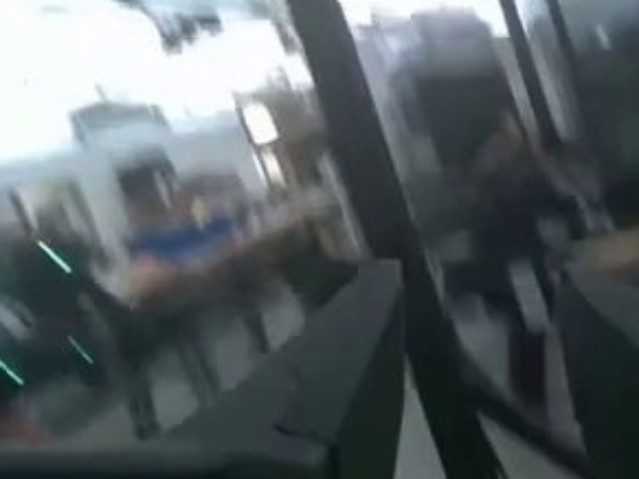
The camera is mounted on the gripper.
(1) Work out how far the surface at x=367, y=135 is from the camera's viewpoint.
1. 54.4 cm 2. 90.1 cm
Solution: 1
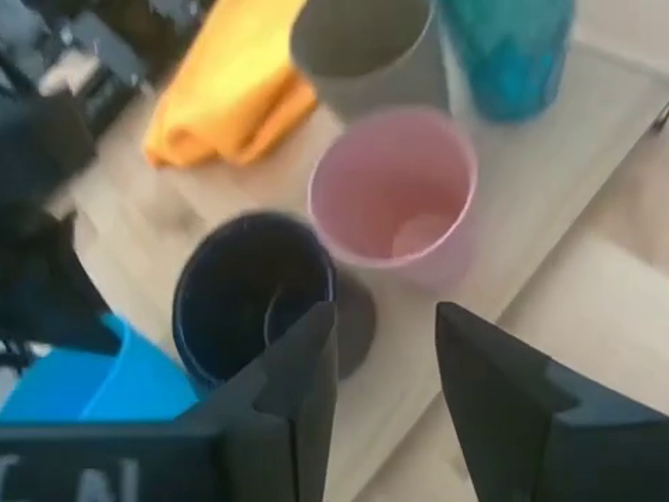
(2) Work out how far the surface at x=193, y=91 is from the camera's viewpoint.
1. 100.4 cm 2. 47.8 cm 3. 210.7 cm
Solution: 2
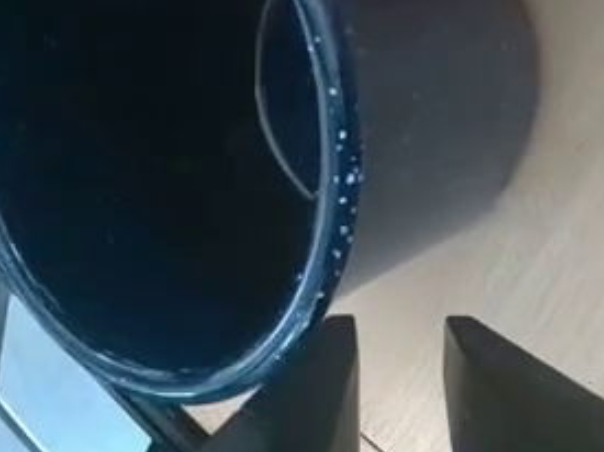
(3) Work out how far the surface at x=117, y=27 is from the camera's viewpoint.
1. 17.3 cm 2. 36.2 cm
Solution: 1
